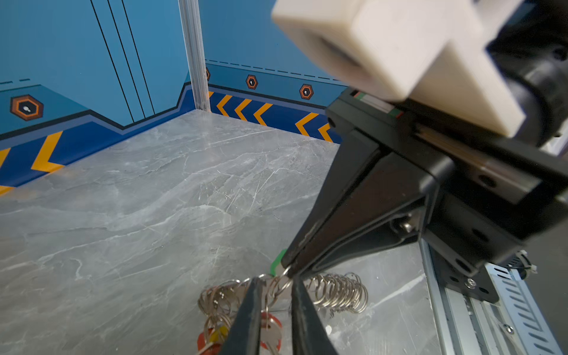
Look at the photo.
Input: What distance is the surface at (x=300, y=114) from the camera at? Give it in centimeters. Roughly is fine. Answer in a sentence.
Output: The estimated depth of the surface at (x=300, y=114) from the camera is 68 cm.
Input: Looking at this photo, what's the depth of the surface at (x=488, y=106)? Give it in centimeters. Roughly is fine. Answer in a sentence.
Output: The distance between the lens and the surface at (x=488, y=106) is 6 cm.
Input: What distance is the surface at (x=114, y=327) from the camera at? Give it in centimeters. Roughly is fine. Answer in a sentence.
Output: Measured from the camera, the surface at (x=114, y=327) is 22 cm away.
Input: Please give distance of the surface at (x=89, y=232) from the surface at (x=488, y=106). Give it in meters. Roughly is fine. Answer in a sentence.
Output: Taking depth into account, the surface at (x=89, y=232) and the surface at (x=488, y=106) are 0.45 m apart.
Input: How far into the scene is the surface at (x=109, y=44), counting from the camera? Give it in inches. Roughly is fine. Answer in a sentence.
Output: Seen from the camera, the surface at (x=109, y=44) lies at a depth of 19 in.
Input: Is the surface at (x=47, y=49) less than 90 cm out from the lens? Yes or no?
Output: yes
